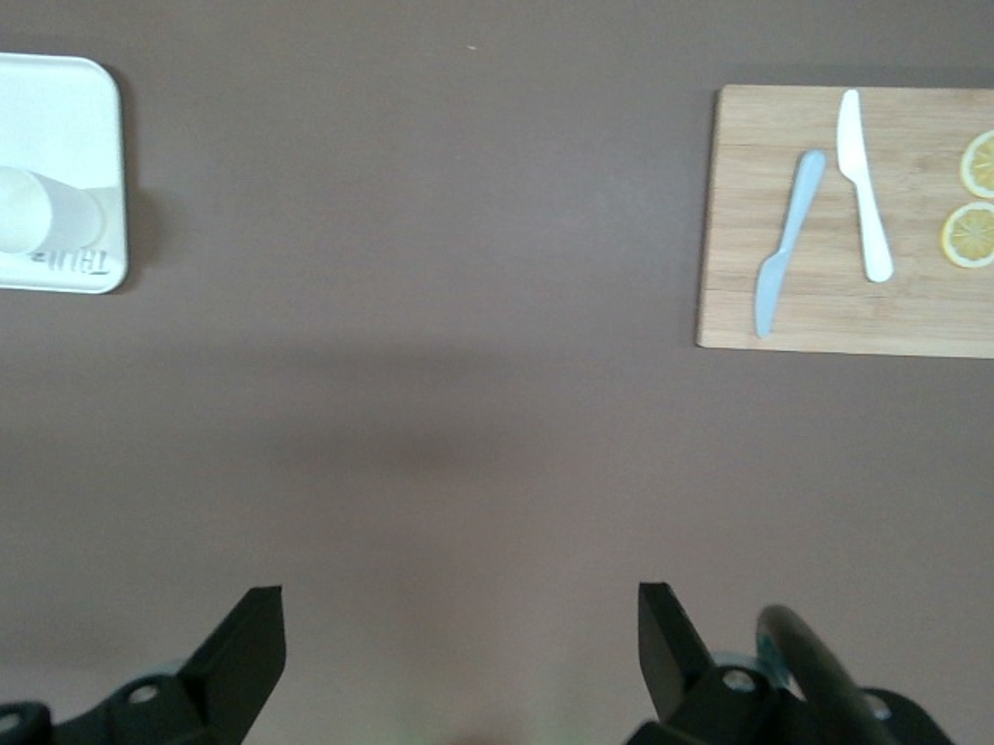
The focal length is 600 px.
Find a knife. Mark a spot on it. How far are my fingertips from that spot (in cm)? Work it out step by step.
Where the fingertips would meet: at (461, 593), depth ≈ 16.4 cm
Knife: at (813, 162), depth ≈ 55.1 cm
Forward = object depth − fingertip depth = 55.1 − 16.4 = 38.7 cm
Right of the fingertips ≈ 29.9 cm
Down from the fingertips ≈ -25.7 cm
Straight-line distance = √(forward² + right² + down²) = √(38.7² + 29.9² + (-25.7)²) = 55.2 cm
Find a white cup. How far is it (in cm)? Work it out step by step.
Location: (47, 216)
Edges: (51, 179), (51, 250)
Span in the image = 250 − 179 = 71 px
Physical span ≈ 6.3 cm
Distance from the camera = focal length × physical span ÷ span in the image = 600 × 6.3 ÷ 71 = 53.2 cm
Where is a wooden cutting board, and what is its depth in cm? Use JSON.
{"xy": [934, 311], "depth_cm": 56.8}
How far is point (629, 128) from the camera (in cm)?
56.3
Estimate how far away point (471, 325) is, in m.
0.60
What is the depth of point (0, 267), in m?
0.61
